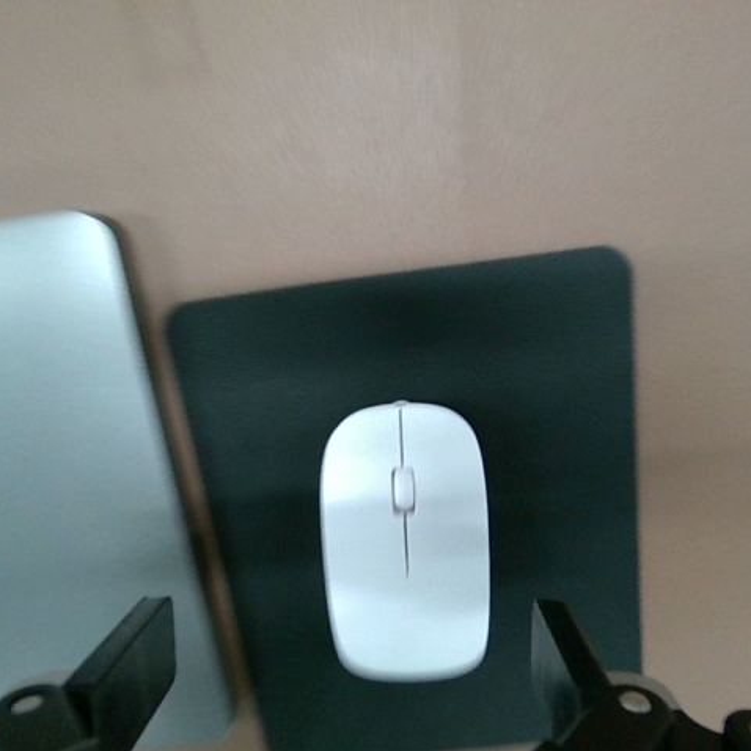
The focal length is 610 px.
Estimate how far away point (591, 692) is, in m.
0.111
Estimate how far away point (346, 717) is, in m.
0.259
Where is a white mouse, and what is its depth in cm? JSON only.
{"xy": [404, 475], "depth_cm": 21.6}
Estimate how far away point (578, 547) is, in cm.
23.6
